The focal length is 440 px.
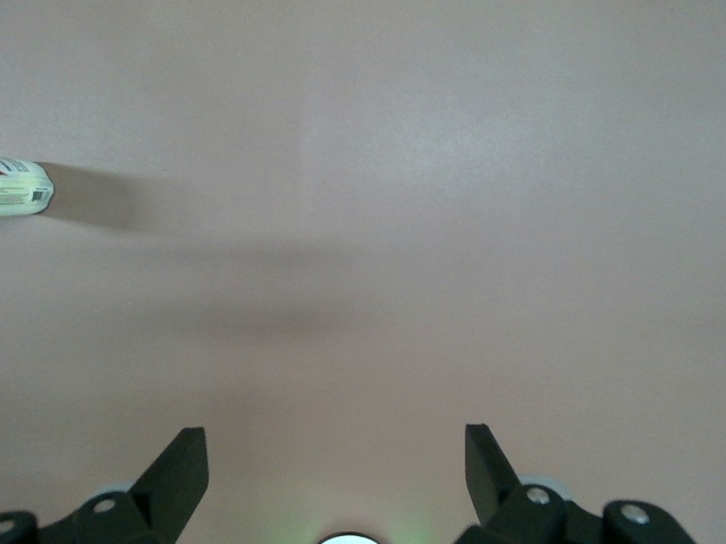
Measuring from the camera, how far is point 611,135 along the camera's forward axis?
0.59m

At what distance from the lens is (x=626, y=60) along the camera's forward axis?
1.867 ft

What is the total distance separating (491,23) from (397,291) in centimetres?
37.4

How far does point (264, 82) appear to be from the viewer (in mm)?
574

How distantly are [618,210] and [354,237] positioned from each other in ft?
1.21

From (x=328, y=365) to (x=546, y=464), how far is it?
0.37 metres

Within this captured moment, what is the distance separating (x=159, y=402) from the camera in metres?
0.66

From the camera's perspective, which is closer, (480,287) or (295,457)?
(480,287)

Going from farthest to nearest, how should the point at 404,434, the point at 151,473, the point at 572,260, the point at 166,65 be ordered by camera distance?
the point at 404,434 → the point at 572,260 → the point at 166,65 → the point at 151,473

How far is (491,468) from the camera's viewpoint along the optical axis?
0.391 feet

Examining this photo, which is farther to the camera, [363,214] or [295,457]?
[295,457]

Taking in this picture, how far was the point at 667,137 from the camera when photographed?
587 mm

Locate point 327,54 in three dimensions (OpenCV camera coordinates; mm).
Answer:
(-50, -285, 568)

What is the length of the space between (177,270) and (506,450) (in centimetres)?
56.1

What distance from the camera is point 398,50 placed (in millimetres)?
567

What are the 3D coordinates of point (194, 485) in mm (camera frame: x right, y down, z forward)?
(-56, 69, 141)

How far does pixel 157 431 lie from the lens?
2.188 ft

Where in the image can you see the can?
(24, 186)
